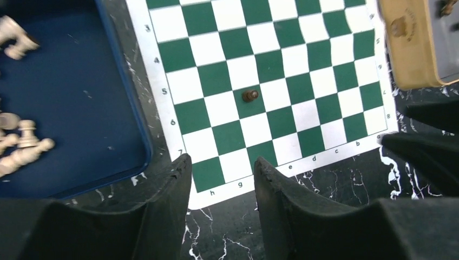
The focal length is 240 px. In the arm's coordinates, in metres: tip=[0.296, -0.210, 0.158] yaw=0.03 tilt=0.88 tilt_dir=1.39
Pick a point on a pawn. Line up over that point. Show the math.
Pawn: at (27, 140)
Where the gripper would land: (195, 143)
Offset right in the picture ≈ -0.170 m
Offset up in the picture ≈ 0.007 m
Picture right, in the arm's axes = (cos(yaw), sin(yaw)) = (cos(0.03), sin(0.03)) = (1.000, 0.030)
Picture up, in the arm's axes = (-sin(yaw), cos(yaw)) = (-0.030, 1.000)
Move = offset right * picture right + offset up * picture up = -0.170 * (1.000, 0.030) + 0.007 * (-0.030, 1.000) = (-0.170, 0.002) m
Target = tip + move = (0.296, -0.210) + (-0.170, 0.002) = (0.126, -0.208) m
Length of the move = sqrt((-0.170)^2 + 0.002^2) = 0.170 m
Lined up already (within 0.02 m)? 0.170 >= 0.02, so no
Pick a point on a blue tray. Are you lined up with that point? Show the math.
Blue tray: at (67, 89)
Where the gripper would land: (195, 143)
Offset right in the picture ≈ -0.137 m
Offset up in the picture ≈ 0.061 m
Picture right, in the arm's axes = (cos(yaw), sin(yaw)) = (cos(0.03), sin(0.03)) = (1.000, 0.030)
Picture up, in the arm's axes = (-sin(yaw), cos(yaw)) = (-0.030, 1.000)
Move = offset right * picture right + offset up * picture up = -0.137 * (1.000, 0.030) + 0.061 * (-0.030, 1.000) = (-0.139, 0.057) m
Target = tip + move = (0.296, -0.210) + (-0.139, 0.057) = (0.157, -0.153) m
Length of the move = sqrt((-0.139)^2 + 0.057^2) = 0.150 m
Lined up (within 0.02 m)? 0.150 >= 0.02, so no
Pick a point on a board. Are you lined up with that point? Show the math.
Board: at (290, 49)
Where the gripper would land: (195, 143)
Offset right in the picture ≈ 0.125 m
Offset up in the picture ≈ 0.122 m
Picture right, in the arm's axes = (cos(yaw), sin(yaw)) = (cos(0.03), sin(0.03)) = (1.000, 0.030)
Picture up, in the arm's axes = (-sin(yaw), cos(yaw)) = (-0.030, 1.000)
Move = offset right * picture right + offset up * picture up = 0.125 * (1.000, 0.030) + 0.122 * (-0.030, 1.000) = (0.121, 0.126) m
Target = tip + move = (0.296, -0.210) + (0.121, 0.126) = (0.417, -0.084) m
Length of the move = sqrt(0.121^2 + 0.126^2) = 0.175 m
Lined up (within 0.02 m)? 0.175 >= 0.02, so no
